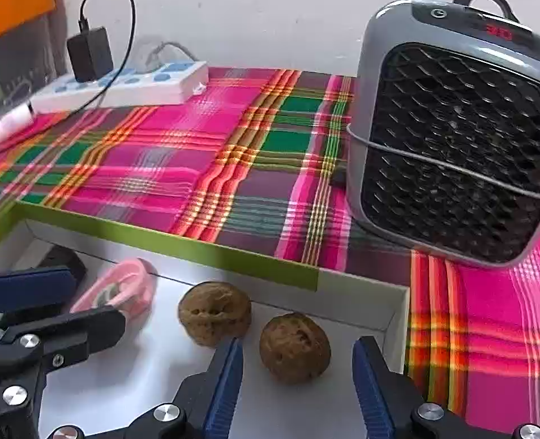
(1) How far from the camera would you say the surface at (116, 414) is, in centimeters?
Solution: 12.4 centimeters
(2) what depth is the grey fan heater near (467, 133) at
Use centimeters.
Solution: 12.9 centimeters
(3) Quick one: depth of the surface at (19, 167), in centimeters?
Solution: 28.7 centimeters
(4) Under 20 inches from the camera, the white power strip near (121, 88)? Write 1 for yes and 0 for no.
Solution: 1
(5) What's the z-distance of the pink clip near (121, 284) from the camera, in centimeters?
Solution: 15.7 centimeters
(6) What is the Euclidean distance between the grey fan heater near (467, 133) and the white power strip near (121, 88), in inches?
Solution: 13.7 inches
